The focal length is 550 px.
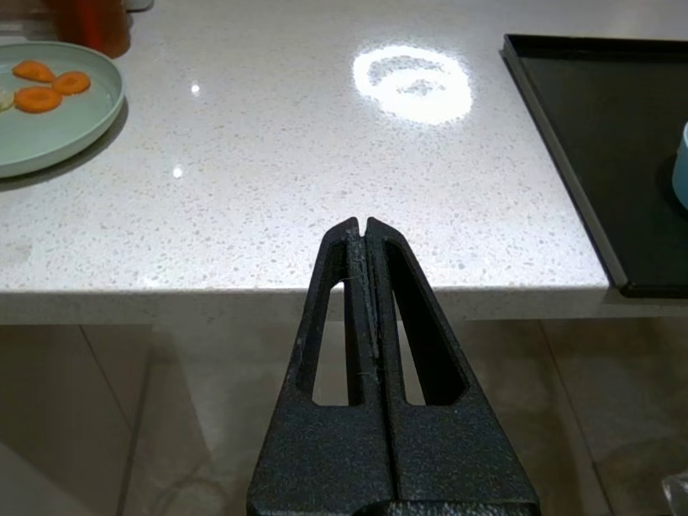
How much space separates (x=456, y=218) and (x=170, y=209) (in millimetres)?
216

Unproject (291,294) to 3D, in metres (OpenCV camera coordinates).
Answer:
(-0.035, 0.024, 0.363)

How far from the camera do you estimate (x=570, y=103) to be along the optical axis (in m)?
0.542

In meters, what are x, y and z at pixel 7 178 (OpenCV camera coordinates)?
(-0.268, -0.063, 0.421)

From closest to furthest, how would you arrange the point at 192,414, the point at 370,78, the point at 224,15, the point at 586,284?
the point at 586,284 → the point at 370,78 → the point at 224,15 → the point at 192,414

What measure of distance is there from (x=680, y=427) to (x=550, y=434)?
307 mm

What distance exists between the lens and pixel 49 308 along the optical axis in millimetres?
357

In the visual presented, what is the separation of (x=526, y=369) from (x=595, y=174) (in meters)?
0.988

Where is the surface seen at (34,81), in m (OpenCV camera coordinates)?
(-0.293, -0.168, 0.504)

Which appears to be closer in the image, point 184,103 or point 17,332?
point 184,103

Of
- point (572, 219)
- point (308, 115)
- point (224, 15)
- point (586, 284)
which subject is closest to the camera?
point (586, 284)

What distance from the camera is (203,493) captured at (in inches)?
42.98

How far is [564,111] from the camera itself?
0.532m

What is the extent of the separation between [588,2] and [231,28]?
471 millimetres

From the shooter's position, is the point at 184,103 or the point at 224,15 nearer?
the point at 184,103

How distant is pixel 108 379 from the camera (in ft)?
3.038

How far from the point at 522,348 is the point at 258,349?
665 mm

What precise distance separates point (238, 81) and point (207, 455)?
0.867m

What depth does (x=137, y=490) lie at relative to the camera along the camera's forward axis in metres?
1.085

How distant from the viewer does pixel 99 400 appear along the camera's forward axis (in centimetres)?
87.5

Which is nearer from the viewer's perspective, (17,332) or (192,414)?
(17,332)

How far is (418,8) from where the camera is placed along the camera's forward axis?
693mm

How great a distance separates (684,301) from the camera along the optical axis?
0.381m
